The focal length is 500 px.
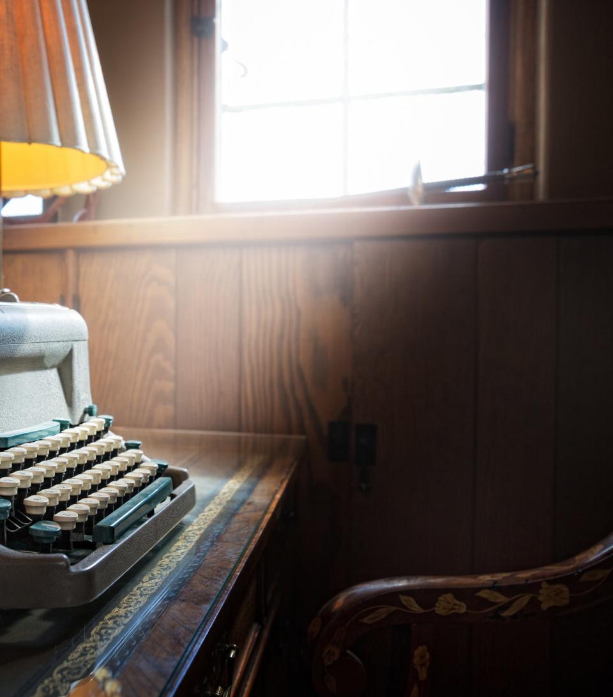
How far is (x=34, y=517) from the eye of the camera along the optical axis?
0.47 meters

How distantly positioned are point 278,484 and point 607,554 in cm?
48

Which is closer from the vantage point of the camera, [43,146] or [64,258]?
[43,146]

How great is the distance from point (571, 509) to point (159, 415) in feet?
3.17

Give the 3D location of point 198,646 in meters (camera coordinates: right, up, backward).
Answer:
(-0.08, -0.23, -0.39)

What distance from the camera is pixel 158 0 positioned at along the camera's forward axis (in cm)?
139

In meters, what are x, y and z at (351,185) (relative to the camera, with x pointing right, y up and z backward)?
(0.13, 0.48, -1.46)

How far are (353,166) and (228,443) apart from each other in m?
0.87

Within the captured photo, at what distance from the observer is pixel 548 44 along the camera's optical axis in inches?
46.7

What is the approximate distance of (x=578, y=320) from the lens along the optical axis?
105 centimetres

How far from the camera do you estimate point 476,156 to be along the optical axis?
1.38 meters

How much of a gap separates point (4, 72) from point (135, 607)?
0.71 metres

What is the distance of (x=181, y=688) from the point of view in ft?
1.14

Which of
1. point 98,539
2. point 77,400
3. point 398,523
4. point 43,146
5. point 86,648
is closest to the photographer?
point 86,648

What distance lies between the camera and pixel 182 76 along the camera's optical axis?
145cm

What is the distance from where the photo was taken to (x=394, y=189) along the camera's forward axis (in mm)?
1381

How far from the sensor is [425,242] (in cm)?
111

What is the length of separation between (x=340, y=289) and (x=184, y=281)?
0.39 meters

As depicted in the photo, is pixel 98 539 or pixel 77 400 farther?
pixel 77 400

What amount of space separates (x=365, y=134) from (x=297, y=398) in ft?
2.66

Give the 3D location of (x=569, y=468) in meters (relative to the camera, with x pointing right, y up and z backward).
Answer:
(0.56, -0.26, -1.06)

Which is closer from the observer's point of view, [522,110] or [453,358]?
[453,358]

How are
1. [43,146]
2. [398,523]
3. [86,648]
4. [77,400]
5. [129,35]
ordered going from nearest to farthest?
1. [86,648]
2. [77,400]
3. [43,146]
4. [398,523]
5. [129,35]
